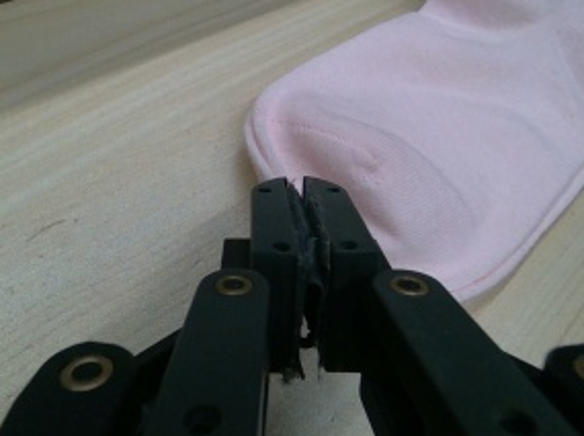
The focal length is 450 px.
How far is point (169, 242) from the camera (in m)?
0.110
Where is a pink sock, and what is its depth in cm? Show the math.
Position in the image: (488, 103)
Opposite edges: (405, 15), (576, 191)
Size in the image = √((576 − 405)² + (191 − 15)²) = 245 px
Real size ≈ 8.6 cm
Distance from the camera = focal length × real size / size in the image = 450 × 8.6 / 245 = 15.8 cm
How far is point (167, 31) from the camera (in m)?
0.147
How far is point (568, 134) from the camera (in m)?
0.153
